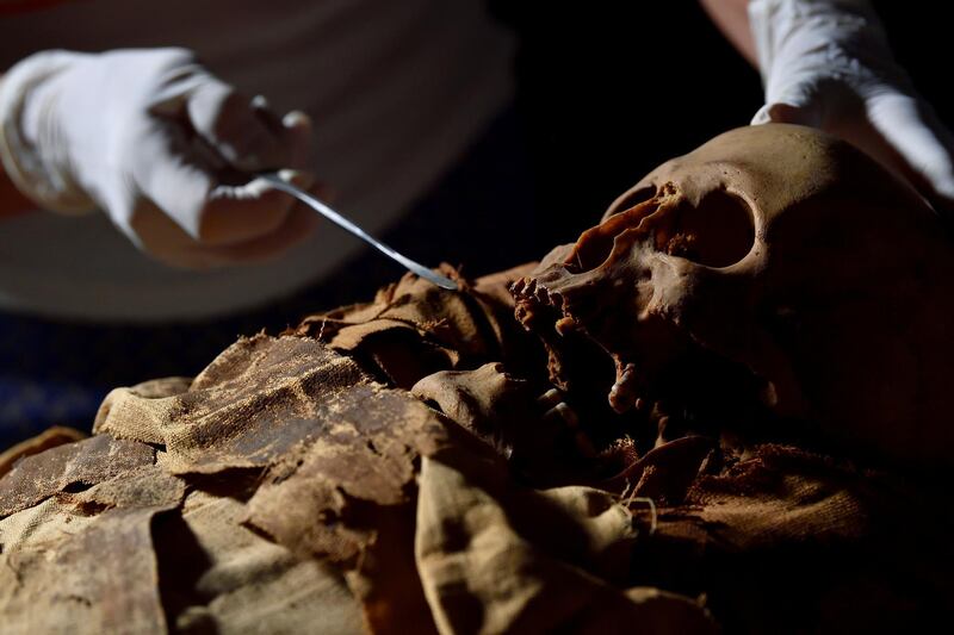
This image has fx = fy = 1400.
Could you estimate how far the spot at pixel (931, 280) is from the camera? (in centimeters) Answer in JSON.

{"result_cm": 46.3}

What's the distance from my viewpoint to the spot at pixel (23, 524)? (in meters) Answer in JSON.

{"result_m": 0.445}

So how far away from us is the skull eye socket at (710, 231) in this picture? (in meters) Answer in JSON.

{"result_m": 0.483}

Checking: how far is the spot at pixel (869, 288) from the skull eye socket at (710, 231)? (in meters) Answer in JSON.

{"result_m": 0.058}

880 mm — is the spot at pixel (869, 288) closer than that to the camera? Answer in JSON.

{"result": true}

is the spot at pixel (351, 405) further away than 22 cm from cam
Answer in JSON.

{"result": true}

